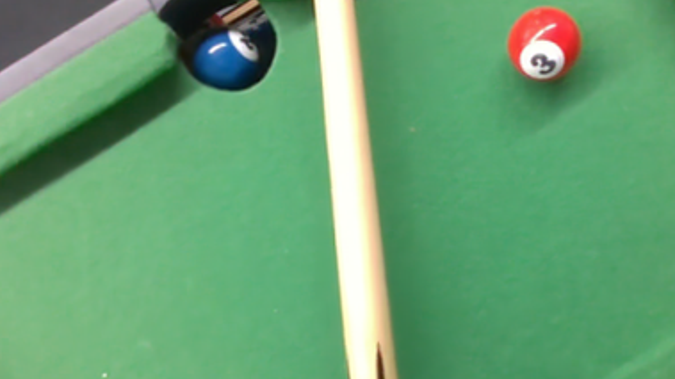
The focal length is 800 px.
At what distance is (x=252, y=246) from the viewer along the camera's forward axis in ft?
0.960

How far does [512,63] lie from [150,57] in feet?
0.415

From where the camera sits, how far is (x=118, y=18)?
0.923 feet

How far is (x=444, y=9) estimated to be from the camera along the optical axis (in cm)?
29.0

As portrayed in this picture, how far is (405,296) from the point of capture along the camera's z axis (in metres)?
0.290

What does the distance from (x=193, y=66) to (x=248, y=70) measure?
0.064 ft

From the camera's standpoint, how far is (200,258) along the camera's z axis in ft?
0.962

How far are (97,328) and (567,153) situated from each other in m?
0.179

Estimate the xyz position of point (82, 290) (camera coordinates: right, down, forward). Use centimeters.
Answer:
(-8.9, 3.6, 29.5)

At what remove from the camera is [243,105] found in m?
0.293

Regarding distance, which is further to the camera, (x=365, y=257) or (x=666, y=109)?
(x=666, y=109)

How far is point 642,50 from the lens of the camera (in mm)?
285

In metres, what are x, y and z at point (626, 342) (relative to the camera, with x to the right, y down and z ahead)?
(0.104, 0.055, 0.283)

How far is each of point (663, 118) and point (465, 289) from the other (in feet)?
0.314

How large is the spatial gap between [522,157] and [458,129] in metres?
0.026

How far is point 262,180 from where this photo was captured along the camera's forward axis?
29.3 centimetres

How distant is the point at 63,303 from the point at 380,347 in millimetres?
116

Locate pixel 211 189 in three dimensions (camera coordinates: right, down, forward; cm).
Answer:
(-4.5, 0.0, 29.4)

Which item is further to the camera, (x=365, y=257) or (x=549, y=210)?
(x=549, y=210)

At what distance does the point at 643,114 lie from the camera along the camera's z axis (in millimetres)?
285

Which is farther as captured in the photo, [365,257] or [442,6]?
[442,6]
